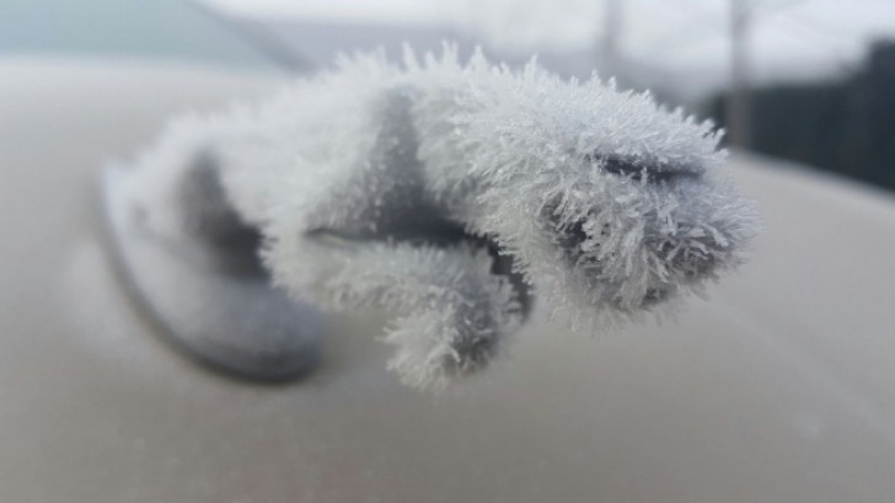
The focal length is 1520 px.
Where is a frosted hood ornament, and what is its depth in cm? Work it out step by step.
Location: (455, 199)
Edge pixels: (121, 185), (750, 219)
Size in the image = sqrt((750 - 121)^2 + (219 - 185)^2) = 630 px
Physical size ≈ 11.5 cm
Depth = focal length * physical size / size in the image = 1520 * 11.5 / 630 = 27.7 cm
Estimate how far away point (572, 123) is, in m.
0.25
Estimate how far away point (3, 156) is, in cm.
39.8
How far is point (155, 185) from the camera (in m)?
0.37
